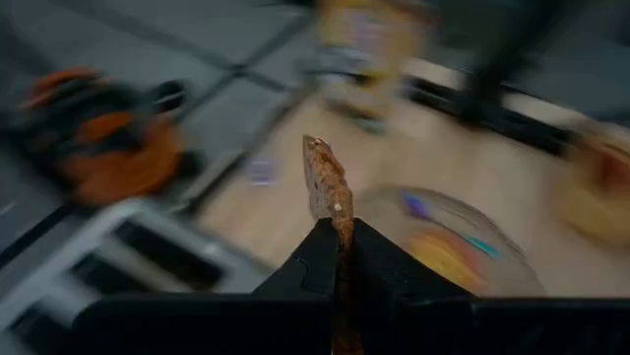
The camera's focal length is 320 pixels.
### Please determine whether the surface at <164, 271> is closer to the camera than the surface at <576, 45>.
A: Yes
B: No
A

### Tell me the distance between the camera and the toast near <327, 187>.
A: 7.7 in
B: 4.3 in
B

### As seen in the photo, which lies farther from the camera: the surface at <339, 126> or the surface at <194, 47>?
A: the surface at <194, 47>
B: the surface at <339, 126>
A

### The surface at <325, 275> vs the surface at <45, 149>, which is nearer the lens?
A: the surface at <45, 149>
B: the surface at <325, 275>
B

